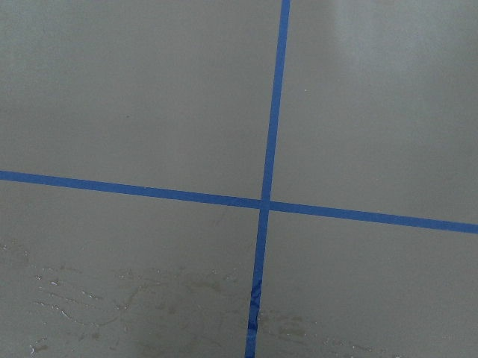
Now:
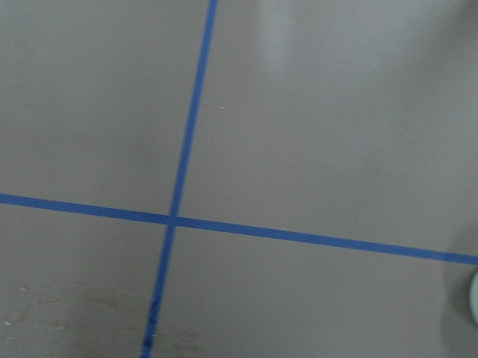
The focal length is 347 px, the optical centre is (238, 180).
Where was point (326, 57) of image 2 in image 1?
out of view
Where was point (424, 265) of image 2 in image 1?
out of view
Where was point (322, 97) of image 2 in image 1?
out of view
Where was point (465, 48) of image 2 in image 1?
out of view
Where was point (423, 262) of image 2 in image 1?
out of view
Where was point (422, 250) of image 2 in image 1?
out of view
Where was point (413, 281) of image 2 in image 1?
out of view
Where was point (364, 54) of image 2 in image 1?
out of view
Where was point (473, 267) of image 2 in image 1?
out of view
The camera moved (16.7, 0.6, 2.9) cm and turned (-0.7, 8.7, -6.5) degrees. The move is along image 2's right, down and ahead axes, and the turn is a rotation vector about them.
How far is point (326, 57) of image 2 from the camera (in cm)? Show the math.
Same point in image 1: out of view, so can't triangulate
Depth by eye ≈ 42.3 cm
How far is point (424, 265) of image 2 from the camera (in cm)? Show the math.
Same point in image 1: out of view, so can't triangulate
Depth by eye ≈ 40.9 cm
